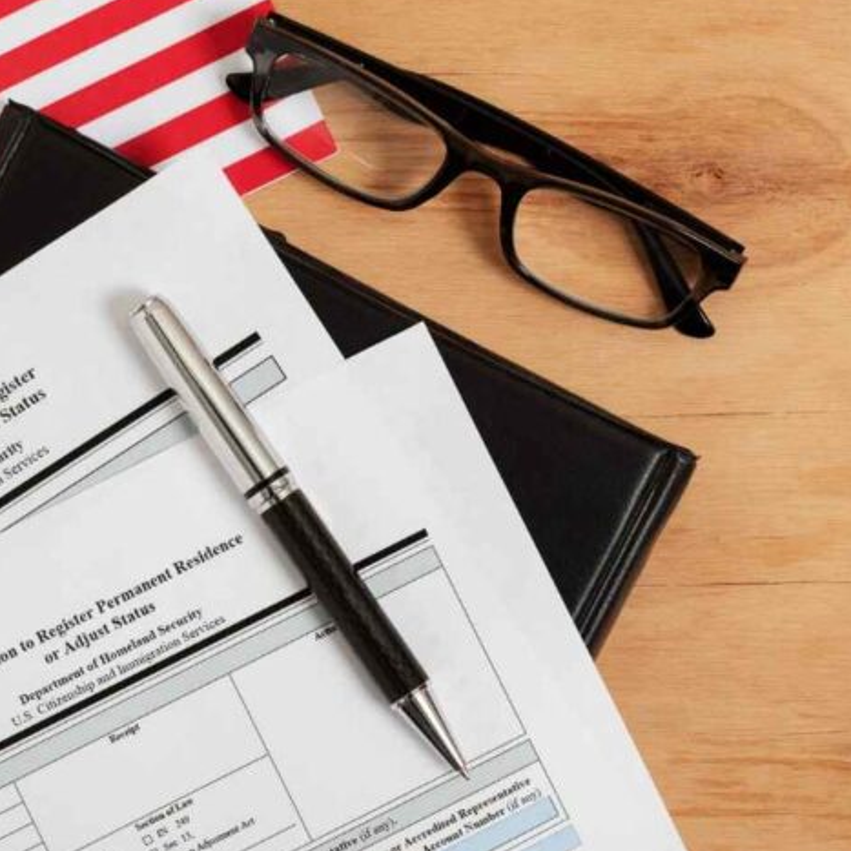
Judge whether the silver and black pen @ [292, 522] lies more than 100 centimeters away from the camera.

no

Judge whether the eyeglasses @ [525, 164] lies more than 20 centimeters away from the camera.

yes

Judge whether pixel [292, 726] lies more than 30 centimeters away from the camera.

yes

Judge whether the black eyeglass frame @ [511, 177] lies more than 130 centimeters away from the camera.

no

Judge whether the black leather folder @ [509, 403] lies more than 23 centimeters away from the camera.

yes

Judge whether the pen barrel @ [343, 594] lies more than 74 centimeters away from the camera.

no

